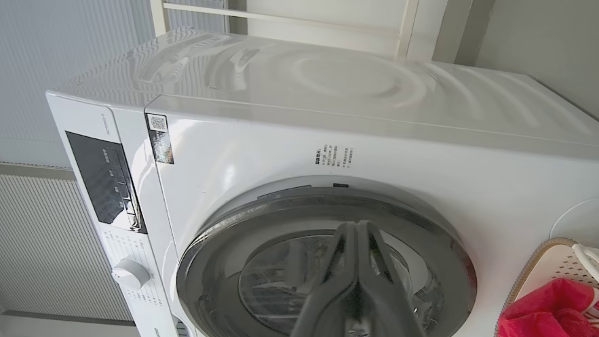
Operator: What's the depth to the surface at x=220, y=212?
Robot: Somewhere near 0.51 m.
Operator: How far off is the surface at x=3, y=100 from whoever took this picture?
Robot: Approximately 1.51 m.
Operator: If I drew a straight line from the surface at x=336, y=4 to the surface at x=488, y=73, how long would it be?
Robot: They're about 0.74 m apart.
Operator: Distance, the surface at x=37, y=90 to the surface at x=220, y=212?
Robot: Straight line: 1.38 m.
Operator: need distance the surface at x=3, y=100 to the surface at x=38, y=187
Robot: Close to 0.38 m.
